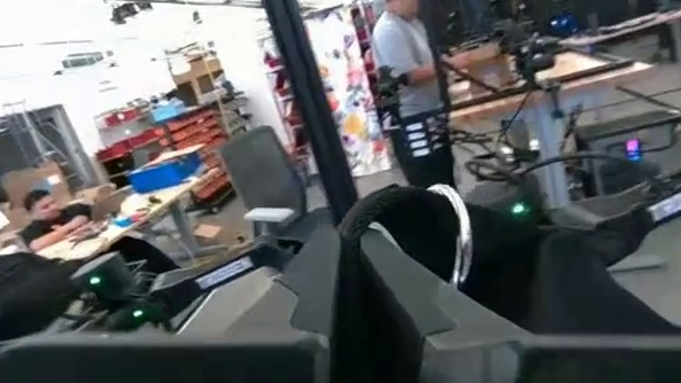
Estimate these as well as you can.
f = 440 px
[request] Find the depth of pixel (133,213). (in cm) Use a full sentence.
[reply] From the viewpoint of this photo, pixel (133,213) is 342.6 cm away.
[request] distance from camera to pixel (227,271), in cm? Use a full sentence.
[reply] The camera is separated from pixel (227,271) by 71.3 cm.
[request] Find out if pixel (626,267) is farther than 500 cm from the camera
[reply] no
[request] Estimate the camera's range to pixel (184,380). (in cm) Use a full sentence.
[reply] The z-distance from the camera to pixel (184,380) is 3.3 cm.
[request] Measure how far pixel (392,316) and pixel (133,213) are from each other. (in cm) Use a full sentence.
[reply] A string stretched from pixel (392,316) to pixel (133,213) would measure 376.4 cm.
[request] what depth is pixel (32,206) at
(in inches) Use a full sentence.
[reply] The z-distance from the camera to pixel (32,206) is 139.2 in.
